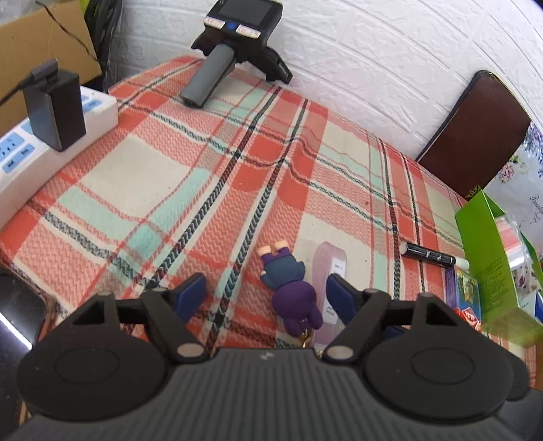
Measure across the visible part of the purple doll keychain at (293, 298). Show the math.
True size: about 5.3 cm
Edges: (274, 253), (306, 328)
Size in pixels = sqrt((306 - 274)^2 + (328 - 253)^2) = 82 px
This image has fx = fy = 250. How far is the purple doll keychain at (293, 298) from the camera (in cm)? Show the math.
Distance = focal length * true size / size in pixels = 250 * 5.3 / 82 = 16.2 cm
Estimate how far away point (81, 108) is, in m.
0.14
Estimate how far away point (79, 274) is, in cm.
12.7
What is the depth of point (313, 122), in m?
0.33
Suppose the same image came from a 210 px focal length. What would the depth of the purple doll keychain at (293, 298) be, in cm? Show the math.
Distance = focal length * true size / size in pixels = 210 * 5.3 / 82 = 13.6 cm
